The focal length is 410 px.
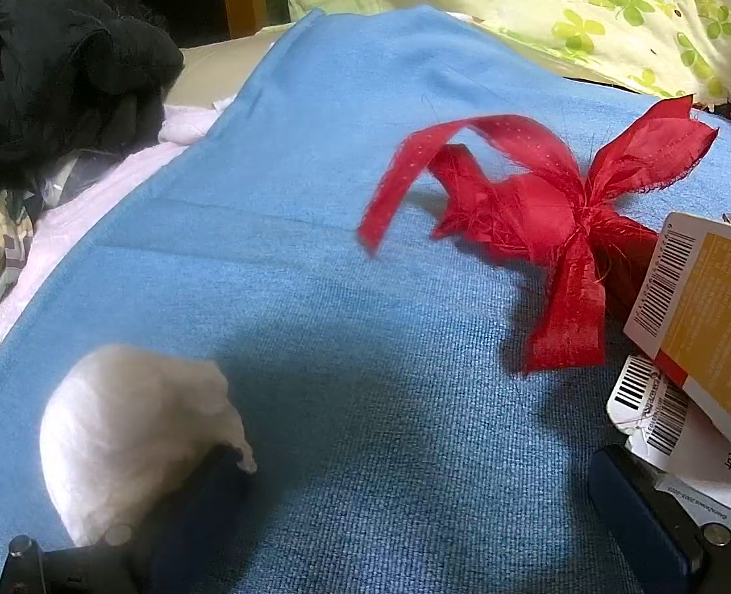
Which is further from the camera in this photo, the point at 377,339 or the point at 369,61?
the point at 369,61

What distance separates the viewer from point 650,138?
0.480 feet

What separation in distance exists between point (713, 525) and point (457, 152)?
0.570 feet

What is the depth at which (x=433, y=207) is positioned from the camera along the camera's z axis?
204mm

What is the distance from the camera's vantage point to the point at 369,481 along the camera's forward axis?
105 millimetres

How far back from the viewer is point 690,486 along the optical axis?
7.0 cm

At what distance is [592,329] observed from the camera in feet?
0.367

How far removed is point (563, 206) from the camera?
0.146 meters

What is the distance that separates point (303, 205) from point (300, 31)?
37.5cm

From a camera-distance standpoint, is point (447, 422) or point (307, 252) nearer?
point (447, 422)

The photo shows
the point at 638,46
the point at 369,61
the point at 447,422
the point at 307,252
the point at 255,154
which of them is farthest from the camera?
the point at 638,46

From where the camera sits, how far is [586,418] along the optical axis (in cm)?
11.1

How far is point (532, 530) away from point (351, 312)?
3.91 inches

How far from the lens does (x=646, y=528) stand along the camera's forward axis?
0.200ft

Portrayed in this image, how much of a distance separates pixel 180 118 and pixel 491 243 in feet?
1.488

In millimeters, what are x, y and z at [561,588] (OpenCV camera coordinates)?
(49, 74, 75)

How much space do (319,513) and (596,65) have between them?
0.748m

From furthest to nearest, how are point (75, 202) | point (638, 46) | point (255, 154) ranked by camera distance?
point (638, 46) → point (75, 202) → point (255, 154)

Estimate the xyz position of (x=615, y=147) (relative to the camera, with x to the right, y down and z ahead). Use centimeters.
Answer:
(10.9, -7.1, 14.8)

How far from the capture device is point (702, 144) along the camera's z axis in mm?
145

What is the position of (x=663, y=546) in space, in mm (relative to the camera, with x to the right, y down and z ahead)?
(59, 49, 53)

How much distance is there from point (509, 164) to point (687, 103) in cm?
12.0

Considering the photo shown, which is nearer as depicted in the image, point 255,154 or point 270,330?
point 270,330
